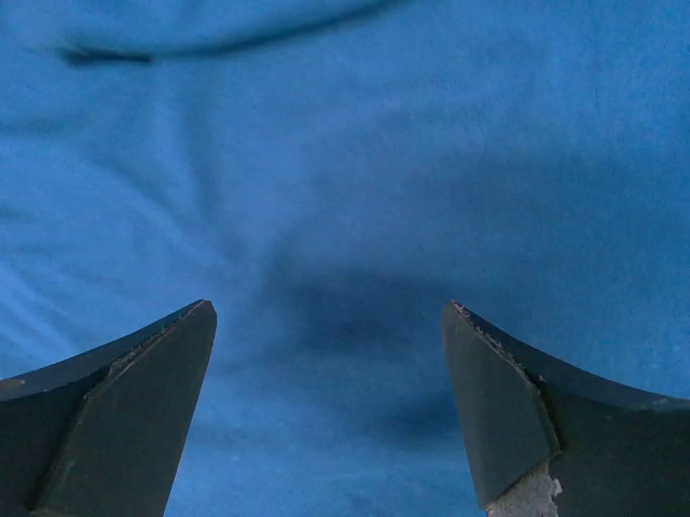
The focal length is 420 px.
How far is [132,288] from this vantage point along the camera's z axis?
21.6cm

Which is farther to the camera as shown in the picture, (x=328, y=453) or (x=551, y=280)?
(x=328, y=453)

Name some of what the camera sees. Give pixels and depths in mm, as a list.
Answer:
- navy shirt (345, 163): 168 mm

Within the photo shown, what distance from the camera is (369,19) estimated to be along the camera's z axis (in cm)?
14.9

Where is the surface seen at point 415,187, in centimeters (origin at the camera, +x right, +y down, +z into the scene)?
(2.8, -3.0, 16.6)

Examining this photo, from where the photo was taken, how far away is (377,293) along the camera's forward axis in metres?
0.18

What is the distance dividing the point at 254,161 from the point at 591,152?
0.419 ft

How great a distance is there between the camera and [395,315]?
7.33 inches

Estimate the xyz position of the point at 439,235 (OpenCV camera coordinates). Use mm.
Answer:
(38, -12, 170)

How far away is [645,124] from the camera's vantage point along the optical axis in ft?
0.46

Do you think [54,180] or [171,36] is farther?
[54,180]

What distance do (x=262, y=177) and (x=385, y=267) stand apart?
0.06 meters

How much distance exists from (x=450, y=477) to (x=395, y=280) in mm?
111

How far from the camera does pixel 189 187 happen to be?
0.19 m

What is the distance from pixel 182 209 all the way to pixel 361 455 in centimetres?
15.2

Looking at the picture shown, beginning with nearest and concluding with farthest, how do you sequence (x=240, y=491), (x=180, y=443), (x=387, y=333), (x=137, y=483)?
(x=137, y=483)
(x=180, y=443)
(x=387, y=333)
(x=240, y=491)

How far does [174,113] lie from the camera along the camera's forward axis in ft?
0.58

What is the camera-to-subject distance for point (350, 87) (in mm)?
158
